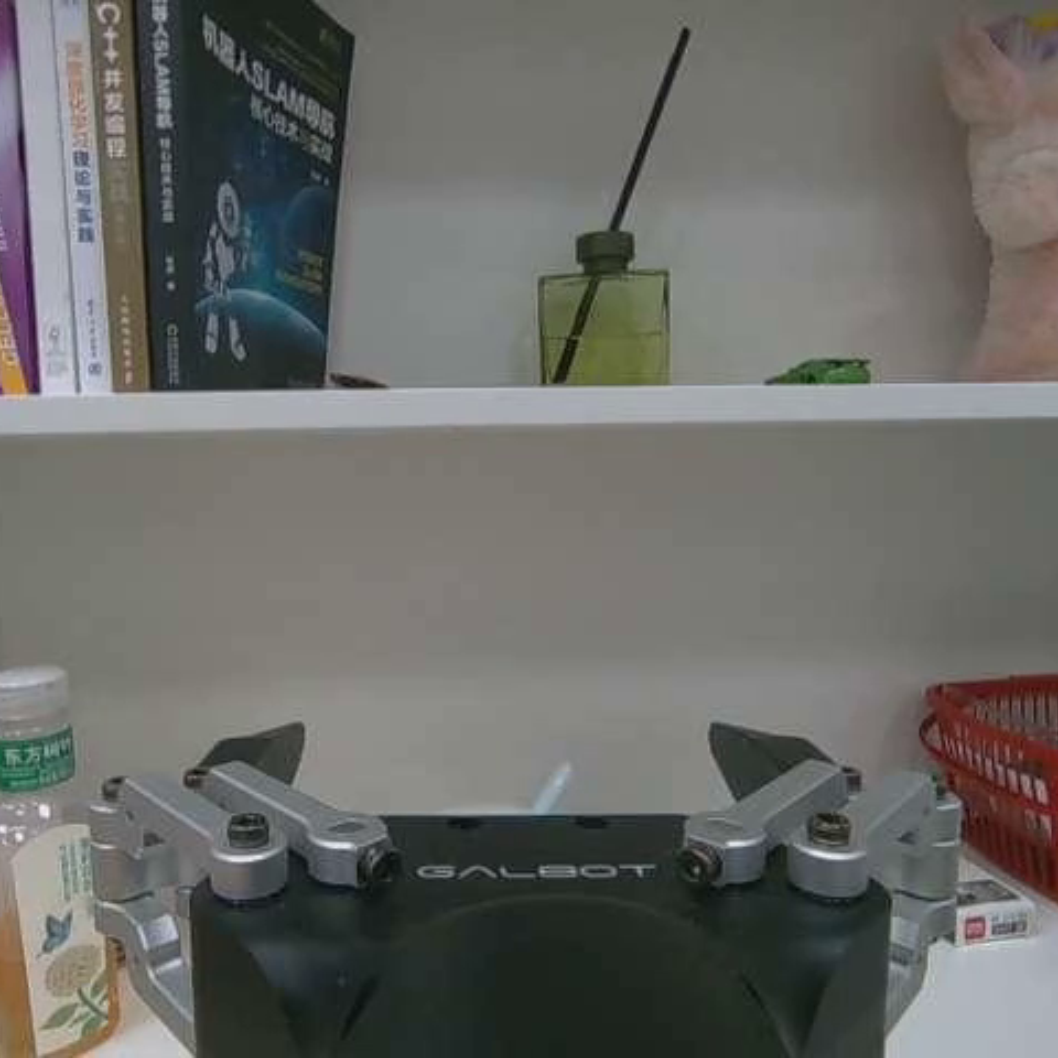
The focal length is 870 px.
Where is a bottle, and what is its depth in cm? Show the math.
Pixel: (624, 336)
Edges: (541, 308), (668, 308)
Size in pixels = 668 - 541 = 127 px
True size: about 8.7 cm
Depth = focal length * true size / size in pixels = 870 * 8.7 / 127 = 59.6 cm
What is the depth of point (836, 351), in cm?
68.1
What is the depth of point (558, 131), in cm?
63.9
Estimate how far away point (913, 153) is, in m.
0.668
